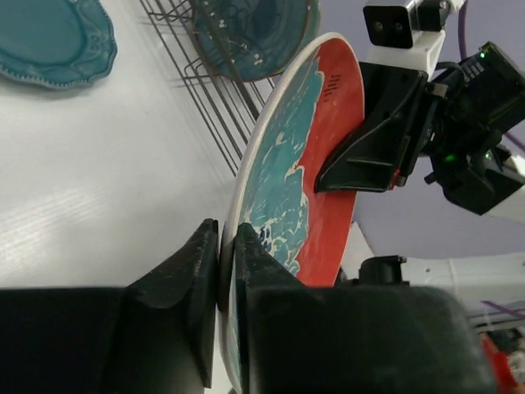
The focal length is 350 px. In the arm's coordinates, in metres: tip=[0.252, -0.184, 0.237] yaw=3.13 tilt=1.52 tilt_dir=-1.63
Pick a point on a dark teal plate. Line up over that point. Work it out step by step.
Dark teal plate: at (32, 21)
Going straight down, the gripper lands at: (228, 223)
Gap right in the image: about -0.101 m
Gap up in the image: about 0.285 m
Image right, in the arm's axes = (cos(yaw), sin(yaw)) = (cos(3.13), sin(3.13)) = (-1.000, 0.012)
Image up, in the arm's axes = (-sin(yaw), cos(yaw)) = (-0.012, -1.000)
Move = gap right * image right + gap up * image up = -0.101 * (-1.000, 0.012) + 0.285 * (-0.012, -1.000) = (0.098, -0.286) m
New position = tip + move = (0.252, -0.184) + (0.098, -0.286) = (0.350, -0.470) m
Length of the move = sqrt(0.098^2 + (-0.286)^2) = 0.302 m
Lined up to begin with (within 0.02 m)? 0.302 >= 0.02, so no
